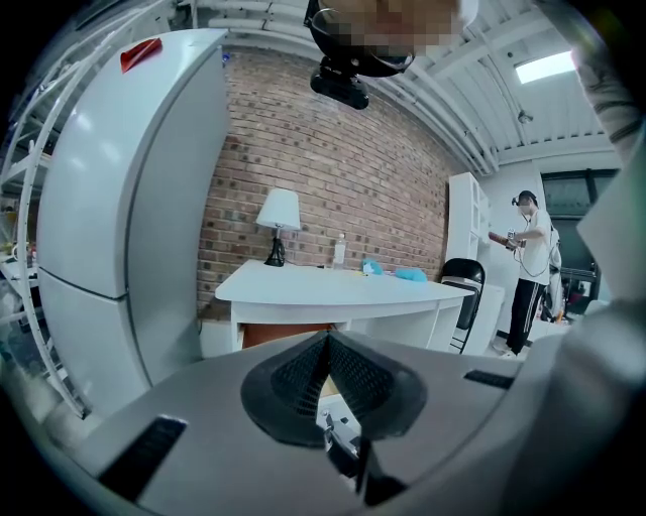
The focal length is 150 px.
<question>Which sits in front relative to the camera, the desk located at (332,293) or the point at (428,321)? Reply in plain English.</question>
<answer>The desk located at (332,293), by the look of it.</answer>
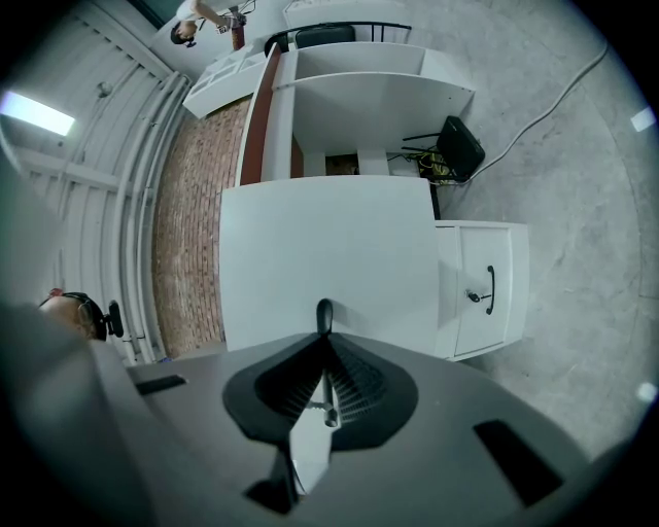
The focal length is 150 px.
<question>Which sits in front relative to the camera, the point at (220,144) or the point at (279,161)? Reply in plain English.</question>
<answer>The point at (279,161), by the look of it.</answer>
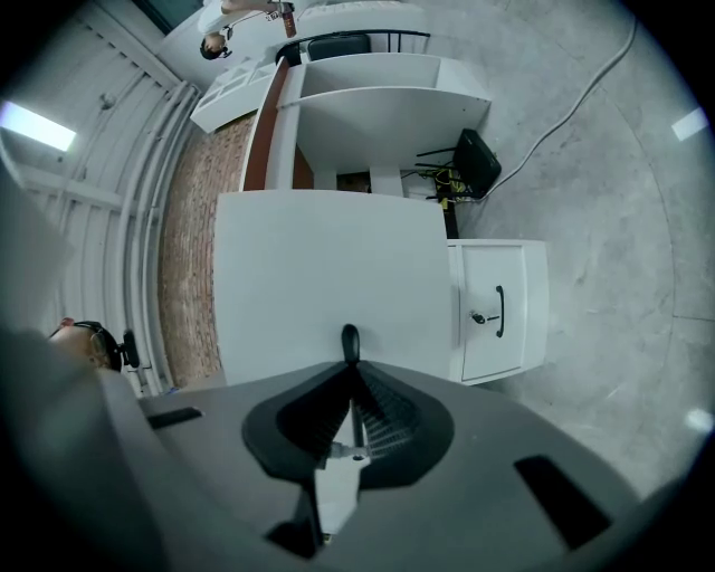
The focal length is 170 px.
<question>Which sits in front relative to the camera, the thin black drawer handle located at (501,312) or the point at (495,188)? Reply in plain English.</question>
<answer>The thin black drawer handle located at (501,312), by the look of it.</answer>
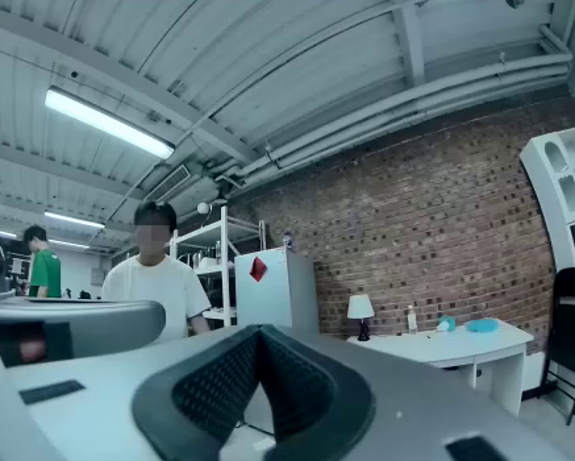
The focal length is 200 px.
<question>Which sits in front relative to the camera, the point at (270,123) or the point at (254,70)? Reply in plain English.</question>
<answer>The point at (254,70), by the look of it.</answer>
